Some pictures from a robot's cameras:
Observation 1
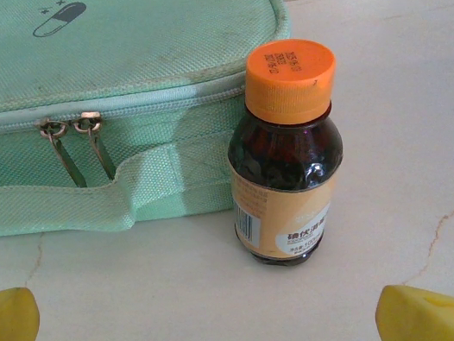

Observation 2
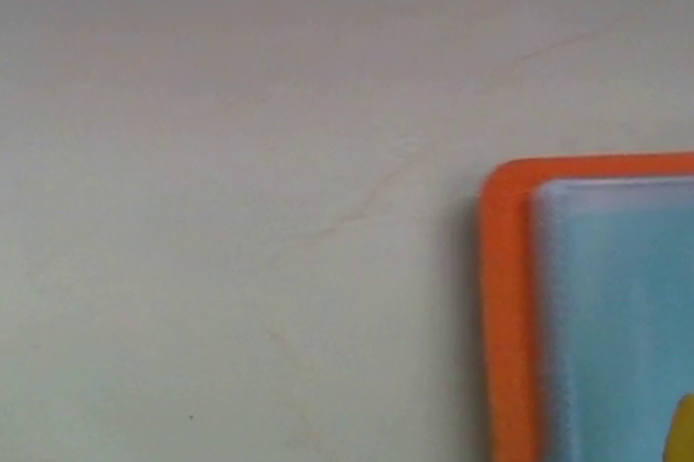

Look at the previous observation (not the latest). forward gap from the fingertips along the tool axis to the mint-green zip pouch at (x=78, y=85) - 7.2 cm.
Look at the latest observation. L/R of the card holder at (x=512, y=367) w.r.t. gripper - Right.
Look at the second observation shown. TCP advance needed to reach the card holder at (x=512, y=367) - 2.9 cm.
